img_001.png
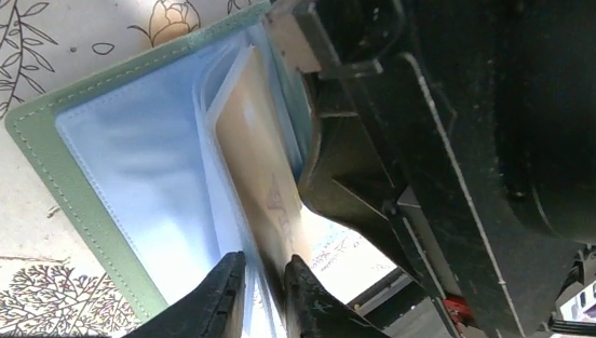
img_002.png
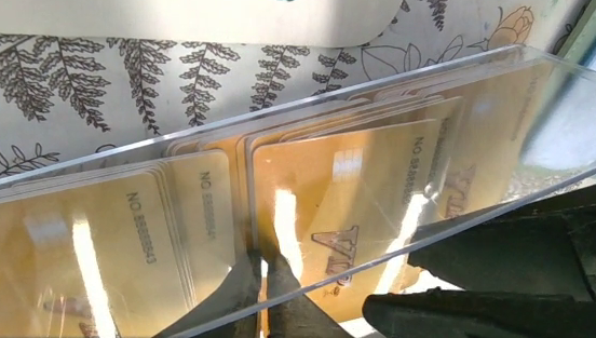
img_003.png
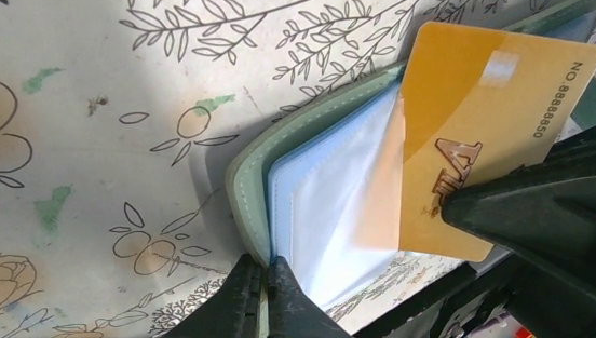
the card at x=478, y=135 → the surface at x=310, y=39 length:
0.07 meters.
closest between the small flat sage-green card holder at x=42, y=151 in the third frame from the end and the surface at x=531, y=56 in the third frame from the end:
The surface at x=531, y=56 in the third frame from the end.
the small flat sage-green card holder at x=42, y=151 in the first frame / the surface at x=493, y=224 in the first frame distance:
0.13 meters.
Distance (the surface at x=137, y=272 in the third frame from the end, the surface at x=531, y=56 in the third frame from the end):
0.15 meters.
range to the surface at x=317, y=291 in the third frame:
0.16 meters.
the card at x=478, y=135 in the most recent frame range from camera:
0.15 meters.
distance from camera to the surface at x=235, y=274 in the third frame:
0.12 meters.
